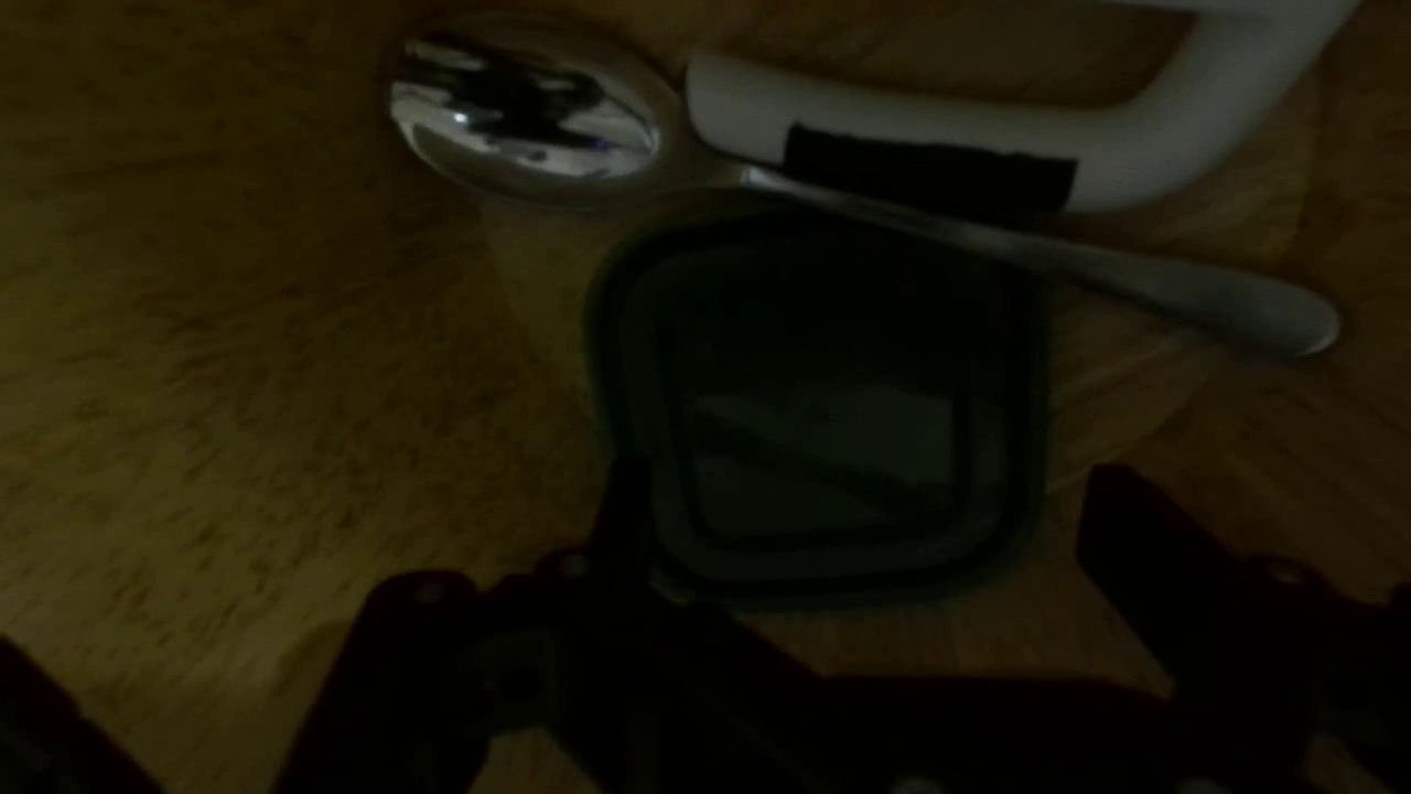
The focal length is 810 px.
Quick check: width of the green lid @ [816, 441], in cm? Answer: 9.2
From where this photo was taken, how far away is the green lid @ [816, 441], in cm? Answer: 17.2
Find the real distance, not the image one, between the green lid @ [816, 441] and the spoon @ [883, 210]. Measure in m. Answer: 0.051
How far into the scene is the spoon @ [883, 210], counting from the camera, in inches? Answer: 5.9
